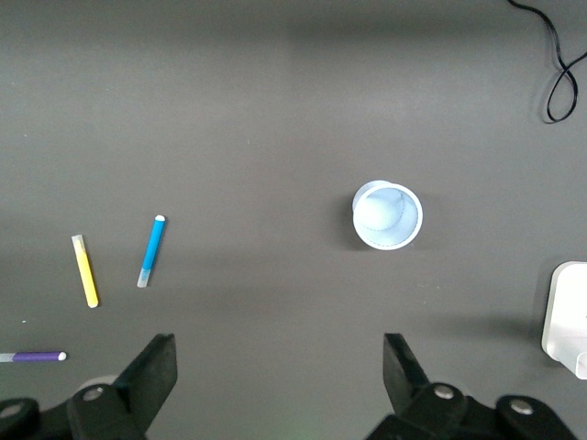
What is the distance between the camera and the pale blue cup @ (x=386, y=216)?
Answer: 555 mm
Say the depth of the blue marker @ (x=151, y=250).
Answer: 600 mm
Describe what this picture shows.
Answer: A grey surface seen from above holds three slim marker-like sticks in yellow, blue and purple, a pale round cup, a looped black cable and part of a white object, with two black gripper fingers at the bottom edge.
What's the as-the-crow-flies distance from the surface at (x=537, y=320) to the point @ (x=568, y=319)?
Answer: 42 mm
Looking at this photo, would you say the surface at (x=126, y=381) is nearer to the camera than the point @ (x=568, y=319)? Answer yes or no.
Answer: Yes
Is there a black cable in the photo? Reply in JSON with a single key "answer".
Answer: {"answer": "yes"}
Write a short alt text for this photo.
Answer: Markers, a pale cup and a white object lie on a grey surface in front of a black gripper.
